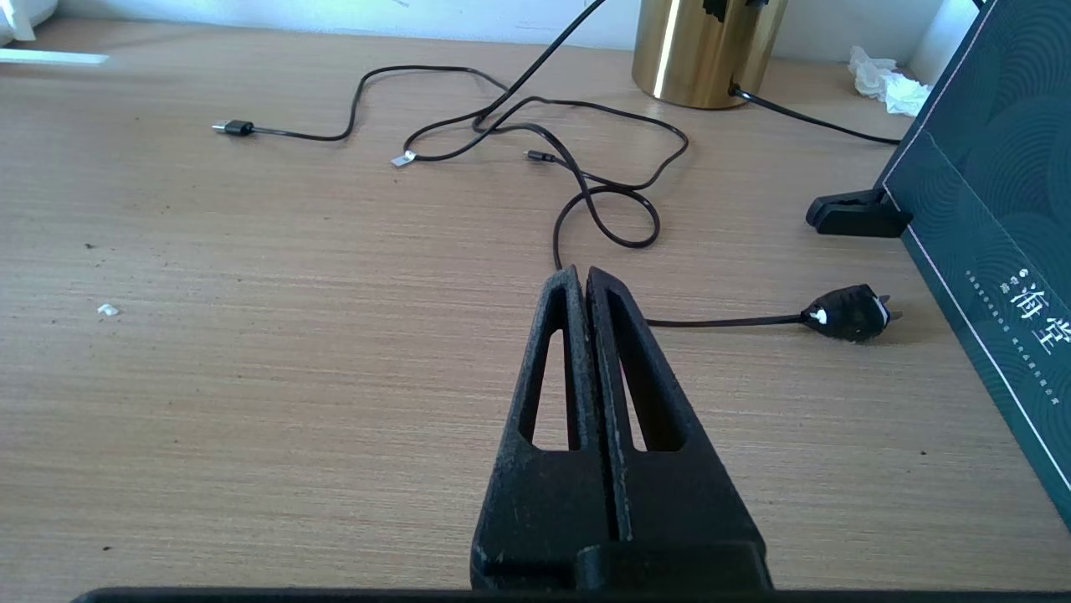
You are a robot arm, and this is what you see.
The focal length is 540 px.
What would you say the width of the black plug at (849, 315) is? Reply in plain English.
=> The black plug at (849, 315) has a width of 33 mm.
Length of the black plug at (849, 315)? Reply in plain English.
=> From one end to the other, the black plug at (849, 315) is roughly 49 mm.
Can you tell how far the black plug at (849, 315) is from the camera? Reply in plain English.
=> The range from the camera to the black plug at (849, 315) is 325 mm.
